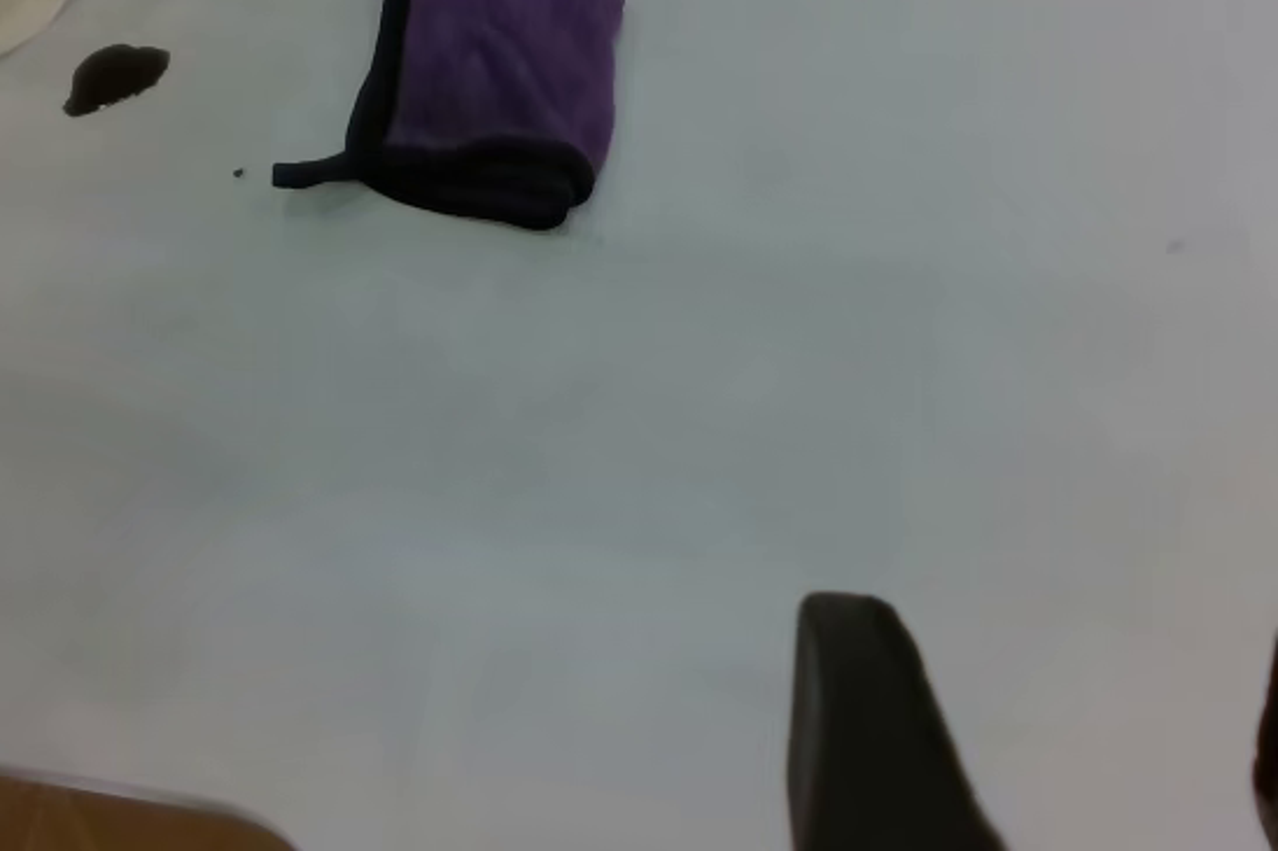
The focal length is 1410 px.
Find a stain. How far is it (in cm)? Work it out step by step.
Location: (120, 71)
Edge pixels: (71, 91), (166, 53)
Span in the image = √((166 − 71)² + (91 − 53)²) = 102 px
Physical span ≈ 4.3 cm
Distance = focal length × physical span / span in the image = 1410 × 4.3 / 102 = 59.4 cm
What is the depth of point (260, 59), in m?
0.615
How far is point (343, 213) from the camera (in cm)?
57.2
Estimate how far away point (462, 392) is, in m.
0.530
